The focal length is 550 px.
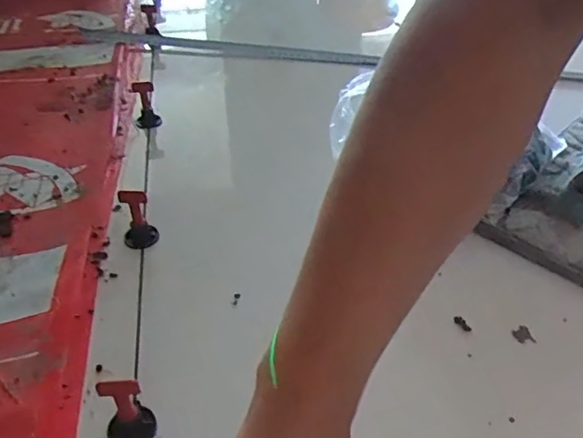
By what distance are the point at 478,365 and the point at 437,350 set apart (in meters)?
0.030

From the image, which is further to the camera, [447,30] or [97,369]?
[97,369]

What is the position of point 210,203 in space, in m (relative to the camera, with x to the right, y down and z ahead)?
(-0.116, -0.022, 0.783)

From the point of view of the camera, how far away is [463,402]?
372 mm

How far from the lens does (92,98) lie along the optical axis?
71.7 centimetres

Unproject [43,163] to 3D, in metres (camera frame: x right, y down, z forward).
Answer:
(-0.271, -0.060, 0.597)

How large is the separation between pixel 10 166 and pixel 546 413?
1.825 feet

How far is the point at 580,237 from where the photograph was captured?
18.85 inches

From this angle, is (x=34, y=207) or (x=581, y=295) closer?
(x=581, y=295)

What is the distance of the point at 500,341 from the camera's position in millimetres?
411

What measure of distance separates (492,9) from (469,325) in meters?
0.252

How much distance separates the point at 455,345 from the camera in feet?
1.337

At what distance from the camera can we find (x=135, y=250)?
489mm

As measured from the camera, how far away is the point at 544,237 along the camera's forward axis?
0.480 m

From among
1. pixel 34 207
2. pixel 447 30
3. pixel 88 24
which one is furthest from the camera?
pixel 88 24

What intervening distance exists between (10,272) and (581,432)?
17.77 inches

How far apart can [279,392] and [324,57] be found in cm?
64.6

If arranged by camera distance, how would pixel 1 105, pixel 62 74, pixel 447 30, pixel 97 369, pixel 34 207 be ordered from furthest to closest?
pixel 62 74 > pixel 1 105 > pixel 34 207 > pixel 97 369 > pixel 447 30

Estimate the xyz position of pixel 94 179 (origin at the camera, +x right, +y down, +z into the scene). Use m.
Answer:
(-0.207, -0.042, 0.574)

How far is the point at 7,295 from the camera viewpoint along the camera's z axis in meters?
0.441

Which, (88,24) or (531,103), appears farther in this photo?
(88,24)

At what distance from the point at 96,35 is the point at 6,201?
45.1cm

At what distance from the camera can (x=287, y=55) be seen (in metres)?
0.827
